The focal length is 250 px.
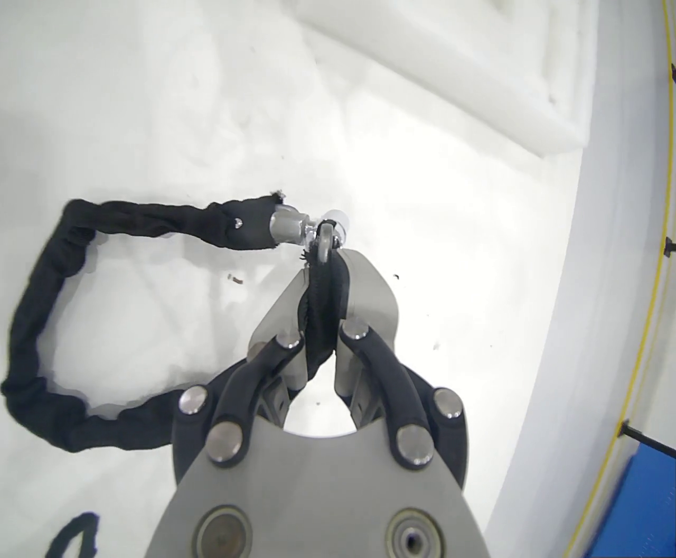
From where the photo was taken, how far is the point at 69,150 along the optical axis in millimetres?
153

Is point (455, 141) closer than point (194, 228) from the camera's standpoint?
No

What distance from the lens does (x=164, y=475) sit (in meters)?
0.19

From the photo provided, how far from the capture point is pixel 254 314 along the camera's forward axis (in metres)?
0.20

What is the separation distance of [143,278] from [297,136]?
152mm

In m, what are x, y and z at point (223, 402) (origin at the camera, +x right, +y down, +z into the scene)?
(-0.027, 0.035, 0.066)

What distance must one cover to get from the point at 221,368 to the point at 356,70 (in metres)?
0.26

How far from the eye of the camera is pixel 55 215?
0.15 meters

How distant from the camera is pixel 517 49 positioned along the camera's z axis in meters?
0.21

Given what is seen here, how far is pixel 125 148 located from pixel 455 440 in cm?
22.9

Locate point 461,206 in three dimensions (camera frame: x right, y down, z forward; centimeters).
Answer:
(13.7, -6.3, 24.9)

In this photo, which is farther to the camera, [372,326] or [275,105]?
[275,105]

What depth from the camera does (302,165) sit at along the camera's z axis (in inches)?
7.80

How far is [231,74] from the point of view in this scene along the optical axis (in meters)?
0.17

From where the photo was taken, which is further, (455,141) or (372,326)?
(455,141)

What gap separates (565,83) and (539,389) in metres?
0.46

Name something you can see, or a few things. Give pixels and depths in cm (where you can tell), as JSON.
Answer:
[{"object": "cylinder", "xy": [288, 226], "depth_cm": 11.9}, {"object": "sleeved chain", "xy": [28, 327]}]

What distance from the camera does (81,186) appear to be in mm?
157
